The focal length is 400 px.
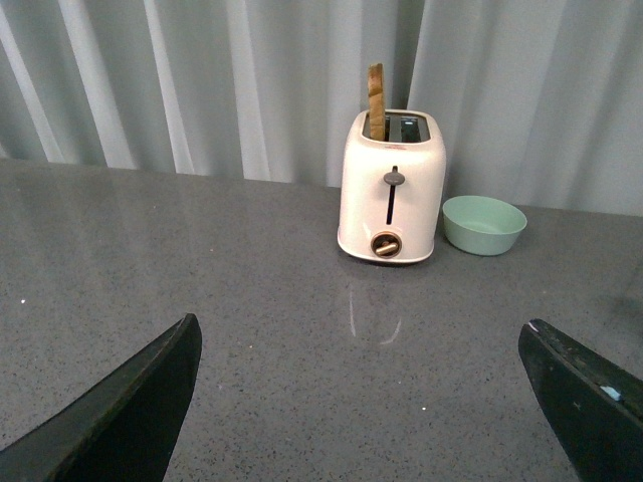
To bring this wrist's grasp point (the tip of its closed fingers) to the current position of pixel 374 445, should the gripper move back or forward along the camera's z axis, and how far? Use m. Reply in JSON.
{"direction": "forward", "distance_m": 0.227}

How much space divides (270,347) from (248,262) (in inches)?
6.61

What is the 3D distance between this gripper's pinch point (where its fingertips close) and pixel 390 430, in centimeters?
28.0

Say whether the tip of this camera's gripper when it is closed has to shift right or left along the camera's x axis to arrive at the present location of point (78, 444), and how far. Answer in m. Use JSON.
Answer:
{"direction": "left", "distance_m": 0.045}

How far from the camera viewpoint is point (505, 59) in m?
0.59

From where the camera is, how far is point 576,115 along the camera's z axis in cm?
63.6

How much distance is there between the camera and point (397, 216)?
0.49m

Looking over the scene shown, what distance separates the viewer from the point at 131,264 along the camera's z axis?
0.55 metres

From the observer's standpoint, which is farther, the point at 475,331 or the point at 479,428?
the point at 475,331

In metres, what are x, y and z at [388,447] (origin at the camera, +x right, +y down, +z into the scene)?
(0.055, 0.165, 0.328)

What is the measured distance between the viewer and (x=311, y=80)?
69.2 centimetres

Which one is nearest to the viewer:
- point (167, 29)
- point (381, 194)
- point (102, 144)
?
point (381, 194)

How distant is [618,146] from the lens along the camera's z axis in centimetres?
64.5

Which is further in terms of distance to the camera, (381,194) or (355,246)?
(355,246)

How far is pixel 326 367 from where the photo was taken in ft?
1.31

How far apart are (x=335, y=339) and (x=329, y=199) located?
0.36 m

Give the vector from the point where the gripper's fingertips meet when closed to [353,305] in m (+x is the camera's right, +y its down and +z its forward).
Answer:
(0.029, 0.050, 0.380)

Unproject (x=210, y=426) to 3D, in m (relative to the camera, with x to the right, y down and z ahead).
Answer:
(-0.095, 0.154, 0.342)

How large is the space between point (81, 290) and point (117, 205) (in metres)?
0.25

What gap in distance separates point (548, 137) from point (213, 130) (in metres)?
0.60

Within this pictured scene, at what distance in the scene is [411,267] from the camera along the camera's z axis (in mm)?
550

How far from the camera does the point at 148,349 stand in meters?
0.08

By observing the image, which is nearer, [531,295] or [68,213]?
[531,295]

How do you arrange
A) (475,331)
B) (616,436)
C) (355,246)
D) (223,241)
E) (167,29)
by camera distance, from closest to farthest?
(616,436) → (475,331) → (355,246) → (223,241) → (167,29)

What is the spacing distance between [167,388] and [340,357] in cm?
34.2

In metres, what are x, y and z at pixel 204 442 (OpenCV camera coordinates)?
(-0.097, 0.162, 0.330)

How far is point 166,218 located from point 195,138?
19.0 cm
